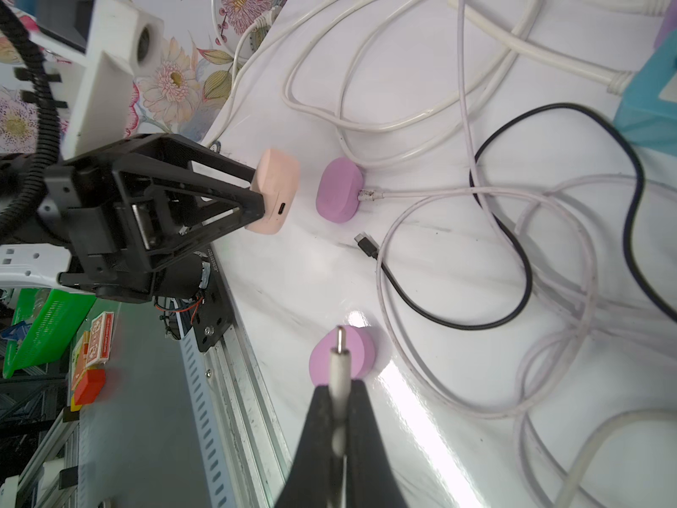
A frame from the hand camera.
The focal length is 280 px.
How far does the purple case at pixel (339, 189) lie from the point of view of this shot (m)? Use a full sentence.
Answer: The depth at the purple case at pixel (339, 189) is 0.269 metres.
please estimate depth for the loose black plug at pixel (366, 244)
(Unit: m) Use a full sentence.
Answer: In camera coordinates, the loose black plug at pixel (366, 244) has a depth of 0.258 metres.
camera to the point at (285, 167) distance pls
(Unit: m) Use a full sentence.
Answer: From the viewpoint of this photo, the point at (285, 167) is 0.185 metres away.
